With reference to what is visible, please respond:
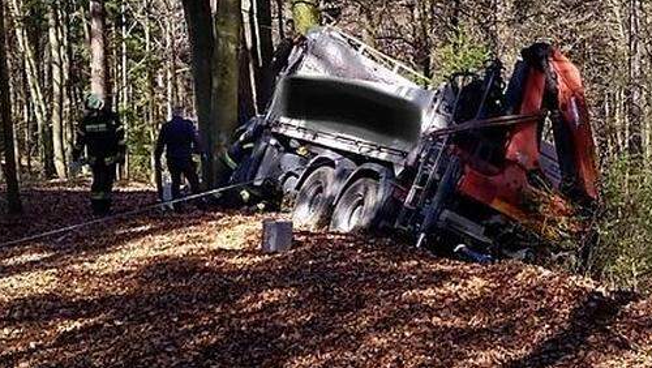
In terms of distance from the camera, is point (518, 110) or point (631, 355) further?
point (518, 110)

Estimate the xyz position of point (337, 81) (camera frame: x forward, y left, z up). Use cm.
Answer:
(1262, -15, 134)

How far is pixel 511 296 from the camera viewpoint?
822 cm

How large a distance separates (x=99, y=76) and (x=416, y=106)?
39.8ft

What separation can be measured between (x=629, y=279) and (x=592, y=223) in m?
0.76

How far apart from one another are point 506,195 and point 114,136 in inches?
264

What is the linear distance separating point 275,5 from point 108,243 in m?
12.7

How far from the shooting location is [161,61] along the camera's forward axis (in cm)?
3539

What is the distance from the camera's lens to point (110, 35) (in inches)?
1438

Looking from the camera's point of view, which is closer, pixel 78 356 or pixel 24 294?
pixel 78 356

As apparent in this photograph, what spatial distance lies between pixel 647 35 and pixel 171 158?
407 inches

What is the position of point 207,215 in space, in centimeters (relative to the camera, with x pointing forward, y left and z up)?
(1298, 158, -44)

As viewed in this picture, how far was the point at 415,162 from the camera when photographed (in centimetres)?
1118

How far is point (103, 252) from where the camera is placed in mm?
10800

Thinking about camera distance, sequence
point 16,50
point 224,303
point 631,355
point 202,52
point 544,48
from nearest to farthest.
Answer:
1. point 631,355
2. point 224,303
3. point 544,48
4. point 202,52
5. point 16,50

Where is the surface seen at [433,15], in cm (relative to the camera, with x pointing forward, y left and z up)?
(2093, -236, 368)

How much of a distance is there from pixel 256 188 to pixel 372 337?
6.70 meters

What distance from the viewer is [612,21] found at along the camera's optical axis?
20596mm

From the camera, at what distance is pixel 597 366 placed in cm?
654

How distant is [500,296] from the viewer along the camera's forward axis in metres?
8.24

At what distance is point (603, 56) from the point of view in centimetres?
2251

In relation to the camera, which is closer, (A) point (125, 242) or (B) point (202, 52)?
(A) point (125, 242)

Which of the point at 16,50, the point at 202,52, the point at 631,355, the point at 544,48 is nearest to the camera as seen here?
the point at 631,355
